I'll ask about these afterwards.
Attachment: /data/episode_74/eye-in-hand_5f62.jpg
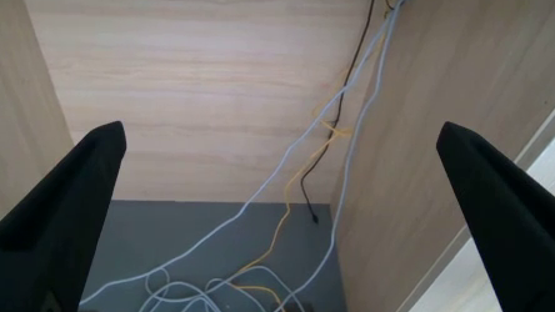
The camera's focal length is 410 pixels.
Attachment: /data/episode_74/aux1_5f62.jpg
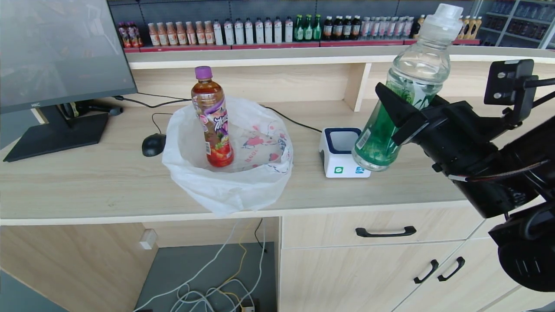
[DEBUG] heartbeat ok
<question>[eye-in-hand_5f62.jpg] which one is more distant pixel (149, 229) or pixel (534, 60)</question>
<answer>pixel (149, 229)</answer>
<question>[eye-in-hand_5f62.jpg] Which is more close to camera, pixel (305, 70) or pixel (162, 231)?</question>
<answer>pixel (305, 70)</answer>
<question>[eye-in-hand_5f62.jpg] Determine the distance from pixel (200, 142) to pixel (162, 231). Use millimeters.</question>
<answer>approx. 312 mm</answer>
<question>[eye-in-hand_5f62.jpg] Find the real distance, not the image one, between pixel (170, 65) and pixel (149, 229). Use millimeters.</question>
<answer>approx. 537 mm</answer>
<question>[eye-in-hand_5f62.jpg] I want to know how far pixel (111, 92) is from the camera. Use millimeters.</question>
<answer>approx. 989 mm</answer>
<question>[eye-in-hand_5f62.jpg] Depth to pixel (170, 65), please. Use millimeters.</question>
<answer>approx. 945 mm</answer>
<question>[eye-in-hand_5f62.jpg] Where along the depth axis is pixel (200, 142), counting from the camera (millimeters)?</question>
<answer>approx. 1130 mm</answer>
